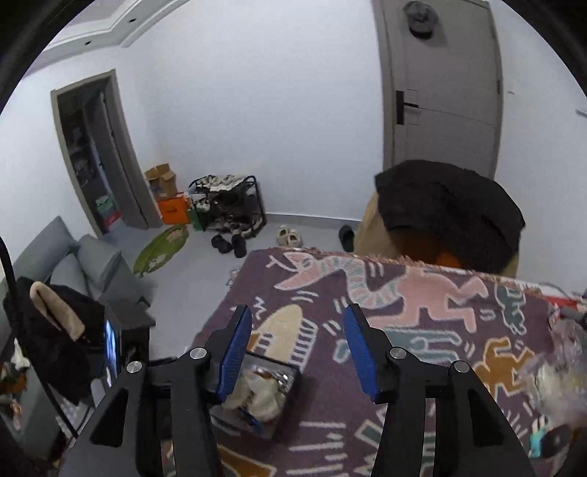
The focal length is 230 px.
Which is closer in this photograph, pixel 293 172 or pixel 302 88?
pixel 302 88

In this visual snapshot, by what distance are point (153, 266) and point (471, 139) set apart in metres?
2.771

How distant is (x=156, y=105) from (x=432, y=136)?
240.1 centimetres

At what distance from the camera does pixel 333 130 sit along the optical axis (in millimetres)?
1385

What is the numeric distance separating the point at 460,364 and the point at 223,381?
8.8 cm

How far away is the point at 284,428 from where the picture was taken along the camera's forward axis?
25.1 cm

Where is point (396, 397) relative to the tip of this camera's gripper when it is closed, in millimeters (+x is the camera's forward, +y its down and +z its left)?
(-75, 8, -29)

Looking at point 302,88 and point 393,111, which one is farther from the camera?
point 302,88

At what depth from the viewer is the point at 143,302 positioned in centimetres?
135.4

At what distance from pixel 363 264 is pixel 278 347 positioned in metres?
0.234

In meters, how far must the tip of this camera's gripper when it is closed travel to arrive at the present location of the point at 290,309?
0.302

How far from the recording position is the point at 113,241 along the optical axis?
7.697 feet

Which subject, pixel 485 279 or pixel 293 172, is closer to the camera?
pixel 485 279

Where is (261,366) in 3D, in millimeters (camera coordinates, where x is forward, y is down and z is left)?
(300, 166, 52)

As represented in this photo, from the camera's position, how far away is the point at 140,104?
1539mm

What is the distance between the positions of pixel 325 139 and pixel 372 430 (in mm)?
1607

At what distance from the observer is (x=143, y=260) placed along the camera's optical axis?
6.196 ft

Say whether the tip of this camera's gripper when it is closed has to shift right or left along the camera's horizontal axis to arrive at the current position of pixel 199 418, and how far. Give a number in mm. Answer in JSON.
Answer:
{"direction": "left", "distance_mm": 29}

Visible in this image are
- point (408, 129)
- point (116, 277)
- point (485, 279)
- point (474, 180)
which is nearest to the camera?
point (485, 279)

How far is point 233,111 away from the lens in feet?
4.811

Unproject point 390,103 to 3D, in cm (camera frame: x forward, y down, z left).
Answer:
(112.1, -94.9, -59.7)

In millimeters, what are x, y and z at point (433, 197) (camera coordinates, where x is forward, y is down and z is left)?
(506, -144, -361)

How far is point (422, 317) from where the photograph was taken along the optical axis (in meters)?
0.362

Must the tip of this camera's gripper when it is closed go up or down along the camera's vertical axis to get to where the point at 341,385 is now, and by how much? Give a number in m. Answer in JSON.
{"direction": "down", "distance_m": 0.165}

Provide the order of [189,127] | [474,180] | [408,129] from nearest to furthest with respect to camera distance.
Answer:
[474,180] < [408,129] < [189,127]

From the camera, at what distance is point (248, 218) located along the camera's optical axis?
1.850m

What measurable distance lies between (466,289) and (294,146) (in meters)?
1.512
